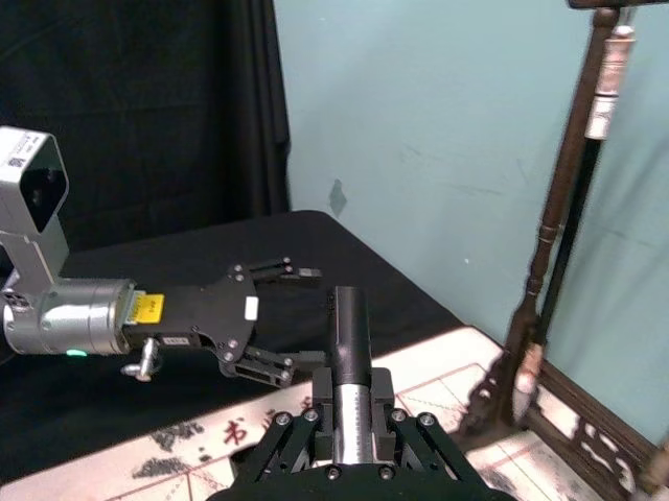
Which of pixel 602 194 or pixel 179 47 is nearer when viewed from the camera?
pixel 602 194

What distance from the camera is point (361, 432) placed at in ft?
0.483

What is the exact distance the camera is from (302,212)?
754 millimetres

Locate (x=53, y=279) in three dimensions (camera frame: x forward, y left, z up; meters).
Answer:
(0.271, 0.188, -0.018)

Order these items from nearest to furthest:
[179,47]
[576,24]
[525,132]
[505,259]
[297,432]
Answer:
[297,432], [576,24], [525,132], [505,259], [179,47]

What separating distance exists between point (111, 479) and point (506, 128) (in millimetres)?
470

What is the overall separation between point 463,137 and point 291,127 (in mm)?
479

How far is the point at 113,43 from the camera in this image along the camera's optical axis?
28.11 inches

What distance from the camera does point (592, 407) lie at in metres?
0.265

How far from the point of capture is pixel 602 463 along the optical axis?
0.873ft

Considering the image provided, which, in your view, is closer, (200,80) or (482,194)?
(482,194)

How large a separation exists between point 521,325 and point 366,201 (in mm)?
390

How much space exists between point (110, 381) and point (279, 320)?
0.189m

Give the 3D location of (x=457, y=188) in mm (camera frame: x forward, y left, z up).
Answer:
(475, -141, 73)

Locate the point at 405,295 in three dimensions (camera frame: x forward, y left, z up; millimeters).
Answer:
(542, -91, -59)

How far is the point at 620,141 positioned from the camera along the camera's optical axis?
0.318 meters

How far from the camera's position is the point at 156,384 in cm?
40.9

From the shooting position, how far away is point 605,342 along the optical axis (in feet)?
1.159

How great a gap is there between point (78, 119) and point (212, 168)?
10.33 inches

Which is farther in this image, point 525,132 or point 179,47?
point 179,47

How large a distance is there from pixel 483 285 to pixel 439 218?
9.9 cm

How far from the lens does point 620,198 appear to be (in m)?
0.324

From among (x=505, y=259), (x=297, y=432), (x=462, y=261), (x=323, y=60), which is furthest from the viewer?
(x=323, y=60)
